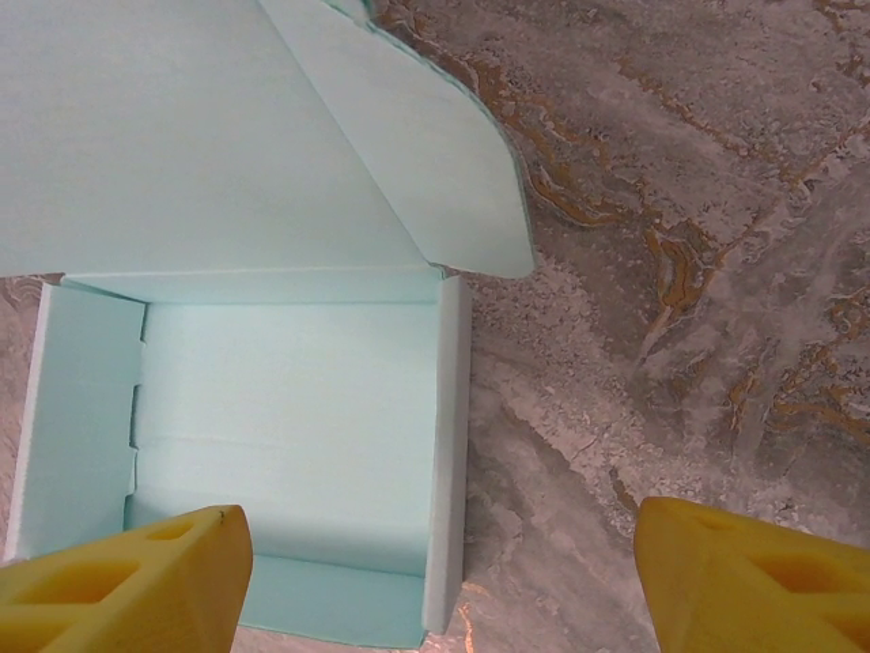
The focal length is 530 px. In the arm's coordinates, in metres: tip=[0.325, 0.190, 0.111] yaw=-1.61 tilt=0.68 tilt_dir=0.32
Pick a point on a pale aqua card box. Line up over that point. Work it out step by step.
Pale aqua card box: pixel (261, 343)
Going straight down, the gripper lands at: (515, 478)
Gap right in the image ≈ -0.100 m
Gap up in the image ≈ 0.051 m
Image right, in the arm's axes = (cos(yaw), sin(yaw)) = (cos(-1.61), sin(-1.61)) = (-0.039, -0.999)
Image up, in the arm's axes = (-sin(yaw), cos(yaw)) = (0.999, -0.039)
Move = gap right × image right + gap up × image up = -0.100 × (-0.039, -0.999) + 0.051 × (0.999, -0.039) = (0.055, 0.098) m
Goal = tip + move = (0.325, 0.190) + (0.055, 0.098) = (0.380, 0.288) m
Length of the move = √(0.055² + 0.098²) = 0.112 m
Already lined up (within 0.02 m)? 0.112 ≥ 0.02, so no
